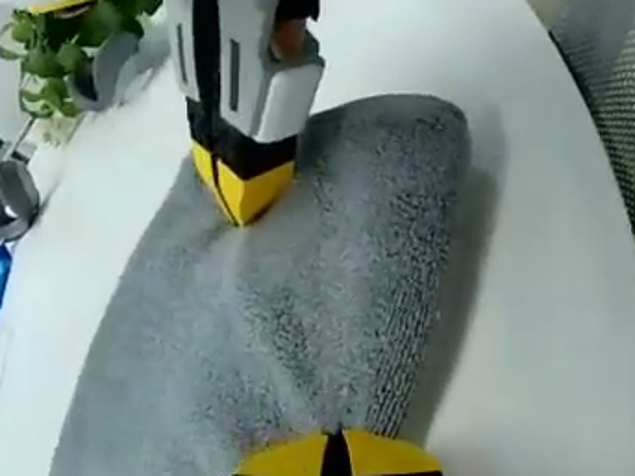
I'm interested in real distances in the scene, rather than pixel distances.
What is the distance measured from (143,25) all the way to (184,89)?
0.522 m

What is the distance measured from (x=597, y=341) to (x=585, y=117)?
96mm

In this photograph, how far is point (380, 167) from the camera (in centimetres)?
15.5

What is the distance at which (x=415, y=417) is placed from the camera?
114 mm

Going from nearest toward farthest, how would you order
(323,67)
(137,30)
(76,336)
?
(323,67) < (76,336) < (137,30)

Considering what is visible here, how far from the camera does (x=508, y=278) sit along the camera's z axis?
12.1 cm

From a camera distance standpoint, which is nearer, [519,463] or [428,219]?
[519,463]

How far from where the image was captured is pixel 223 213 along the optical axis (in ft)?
0.620

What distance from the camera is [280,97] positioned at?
4.65 inches

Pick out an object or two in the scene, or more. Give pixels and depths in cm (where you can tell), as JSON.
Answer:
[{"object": "potted plant", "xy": [62, 49], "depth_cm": 45.5}, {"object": "white table", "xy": [550, 306], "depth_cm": 10.9}, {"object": "grey towel", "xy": [308, 288], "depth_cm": 14.7}, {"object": "grey cup", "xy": [8, 191]}]

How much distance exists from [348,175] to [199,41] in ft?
0.271

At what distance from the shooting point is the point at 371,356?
4.84 inches

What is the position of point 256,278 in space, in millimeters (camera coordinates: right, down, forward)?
(-26, 17, 162)

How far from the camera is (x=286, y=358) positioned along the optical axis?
0.451ft

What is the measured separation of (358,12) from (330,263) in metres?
0.225

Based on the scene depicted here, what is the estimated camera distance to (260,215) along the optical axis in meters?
0.177

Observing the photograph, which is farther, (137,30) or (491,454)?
(137,30)

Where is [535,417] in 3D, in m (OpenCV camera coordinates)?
(0.065, 0.054, 0.095)
